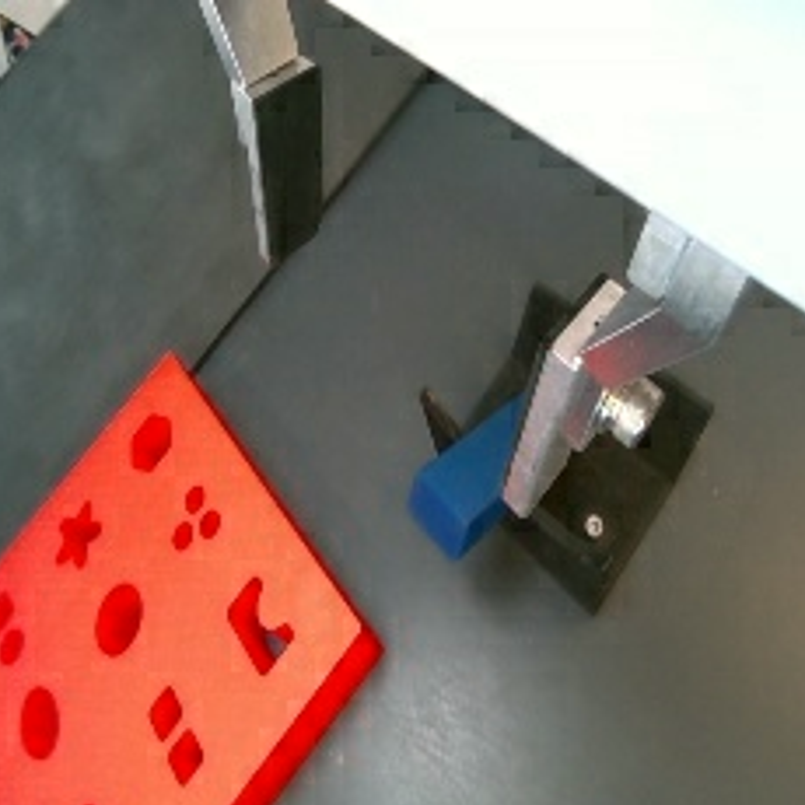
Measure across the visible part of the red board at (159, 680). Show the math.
Real size: about 24.7 cm
Opposite edges: (4, 553), (283, 782)
Size in pixels = sqrt((283 - 4)^2 + (782 - 553)^2) = 361 px
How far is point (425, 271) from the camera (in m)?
0.434
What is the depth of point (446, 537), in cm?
25.6
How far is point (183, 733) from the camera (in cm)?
31.7
